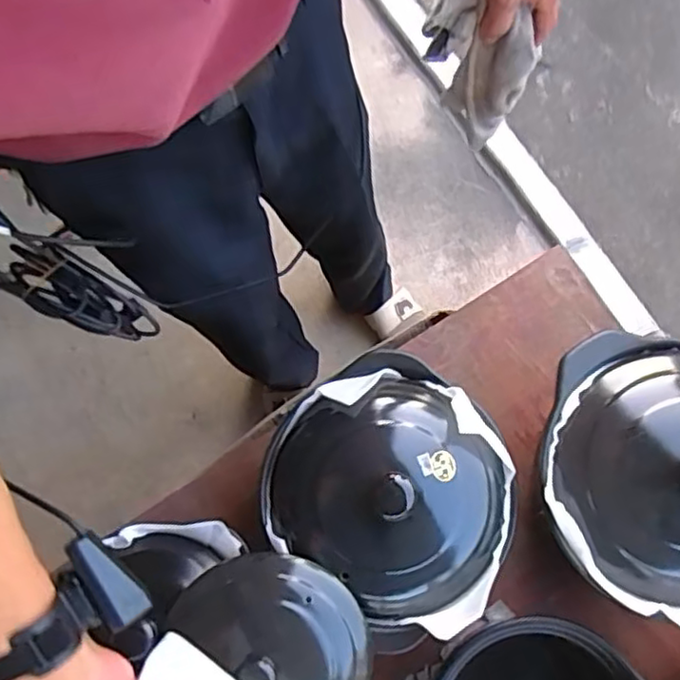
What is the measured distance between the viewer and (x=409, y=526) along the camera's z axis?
0.627 metres

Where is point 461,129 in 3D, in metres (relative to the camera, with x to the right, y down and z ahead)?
(0.261, -0.443, 1.438)

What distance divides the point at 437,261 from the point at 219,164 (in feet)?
2.718

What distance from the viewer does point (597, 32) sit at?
1446 millimetres

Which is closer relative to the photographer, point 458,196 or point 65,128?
point 65,128

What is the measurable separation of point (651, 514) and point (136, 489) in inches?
39.23

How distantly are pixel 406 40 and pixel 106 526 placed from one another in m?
1.160

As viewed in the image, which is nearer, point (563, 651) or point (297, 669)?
point (297, 669)

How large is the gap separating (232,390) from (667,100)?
43.17 inches

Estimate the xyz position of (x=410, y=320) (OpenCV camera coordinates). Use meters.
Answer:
(0.140, -0.037, 1.307)

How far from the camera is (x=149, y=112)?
40.0 cm

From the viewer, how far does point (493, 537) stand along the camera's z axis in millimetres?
650

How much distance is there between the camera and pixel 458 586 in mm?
645

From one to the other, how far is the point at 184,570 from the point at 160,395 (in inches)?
30.50

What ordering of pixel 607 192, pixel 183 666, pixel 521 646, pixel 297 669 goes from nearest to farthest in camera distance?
pixel 183 666, pixel 297 669, pixel 521 646, pixel 607 192

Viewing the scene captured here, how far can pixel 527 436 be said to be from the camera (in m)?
0.788

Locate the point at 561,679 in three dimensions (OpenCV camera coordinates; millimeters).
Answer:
(254, 390, 728)

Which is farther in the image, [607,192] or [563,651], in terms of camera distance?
[607,192]

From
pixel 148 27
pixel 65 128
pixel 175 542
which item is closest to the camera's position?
pixel 148 27

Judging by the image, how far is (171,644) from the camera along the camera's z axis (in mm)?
534

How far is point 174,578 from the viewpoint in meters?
0.666

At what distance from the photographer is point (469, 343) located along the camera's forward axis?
2.692 feet

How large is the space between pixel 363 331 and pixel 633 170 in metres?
0.657
